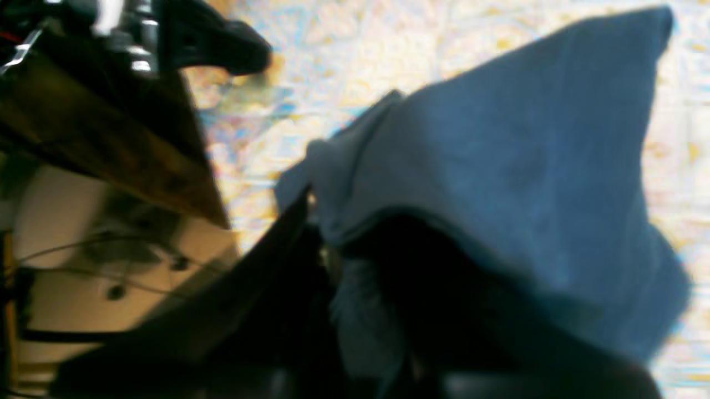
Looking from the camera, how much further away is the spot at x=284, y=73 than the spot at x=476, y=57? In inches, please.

My estimate is 3.2 in.

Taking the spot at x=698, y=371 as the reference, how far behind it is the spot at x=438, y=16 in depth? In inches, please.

Roughly 5.3 in.

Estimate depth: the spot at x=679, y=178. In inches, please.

It's 7.2 in away.

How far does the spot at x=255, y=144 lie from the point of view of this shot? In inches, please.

Estimated at 12.9 in.

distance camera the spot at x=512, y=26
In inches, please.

That's 10.1 in.

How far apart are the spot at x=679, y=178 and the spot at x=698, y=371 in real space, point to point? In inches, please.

Looks like 4.2 in.

